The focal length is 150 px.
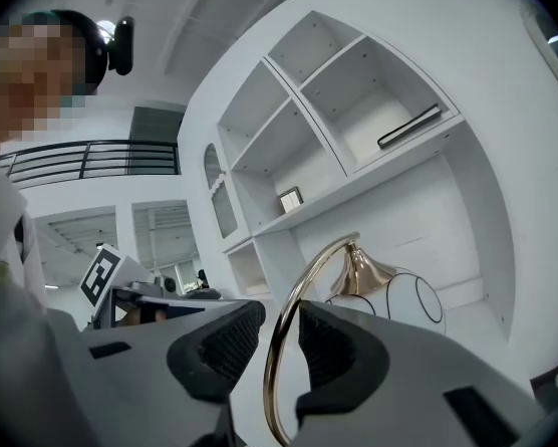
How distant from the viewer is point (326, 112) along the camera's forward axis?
474 millimetres

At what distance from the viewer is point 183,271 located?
4.276 metres

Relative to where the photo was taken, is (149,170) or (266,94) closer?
(266,94)

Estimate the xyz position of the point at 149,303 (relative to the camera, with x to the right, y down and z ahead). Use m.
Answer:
(-0.104, 0.064, 0.090)

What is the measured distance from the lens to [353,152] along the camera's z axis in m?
0.511

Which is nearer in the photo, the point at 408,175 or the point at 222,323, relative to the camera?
the point at 222,323

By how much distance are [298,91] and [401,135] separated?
1.040ft

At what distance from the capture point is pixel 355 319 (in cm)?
6.9

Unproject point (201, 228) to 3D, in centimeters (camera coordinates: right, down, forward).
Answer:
(-93.8, 5.9, 171.2)

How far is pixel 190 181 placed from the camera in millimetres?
1846

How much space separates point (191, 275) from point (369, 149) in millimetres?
5426

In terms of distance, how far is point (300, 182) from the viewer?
68.9 cm

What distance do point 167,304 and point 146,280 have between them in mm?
69

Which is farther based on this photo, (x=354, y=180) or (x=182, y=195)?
(x=182, y=195)

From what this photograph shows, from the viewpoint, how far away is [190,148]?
1.791 meters

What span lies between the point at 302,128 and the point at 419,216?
0.525 metres

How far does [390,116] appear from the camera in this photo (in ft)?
1.284

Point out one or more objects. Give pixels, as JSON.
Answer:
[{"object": "lamp", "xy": [385, 279]}, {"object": "flat dark book", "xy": [413, 125]}]
